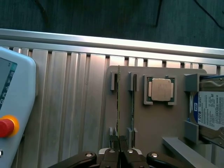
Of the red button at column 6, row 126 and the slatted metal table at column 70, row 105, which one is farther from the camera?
the slatted metal table
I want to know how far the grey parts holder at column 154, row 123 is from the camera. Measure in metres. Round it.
0.28 metres
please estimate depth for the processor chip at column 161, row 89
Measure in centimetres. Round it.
27 centimetres
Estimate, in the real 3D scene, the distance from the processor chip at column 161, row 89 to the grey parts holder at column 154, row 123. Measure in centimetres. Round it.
7 centimetres
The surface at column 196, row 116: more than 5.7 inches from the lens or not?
yes
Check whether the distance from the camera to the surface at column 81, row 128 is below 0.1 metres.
no
